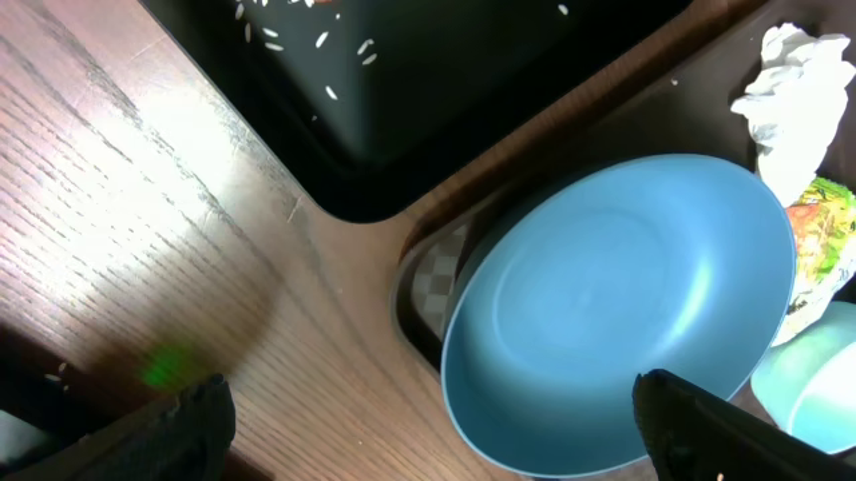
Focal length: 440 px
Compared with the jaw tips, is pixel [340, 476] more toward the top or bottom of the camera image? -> bottom
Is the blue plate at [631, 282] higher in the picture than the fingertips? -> yes
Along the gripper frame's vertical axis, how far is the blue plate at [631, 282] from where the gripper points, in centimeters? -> 7.0 cm down
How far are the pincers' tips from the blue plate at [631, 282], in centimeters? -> 21.6 cm
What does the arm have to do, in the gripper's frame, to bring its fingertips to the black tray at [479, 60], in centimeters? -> 2.2 cm to the right, then 5.9 cm up, then 14.6 cm forward
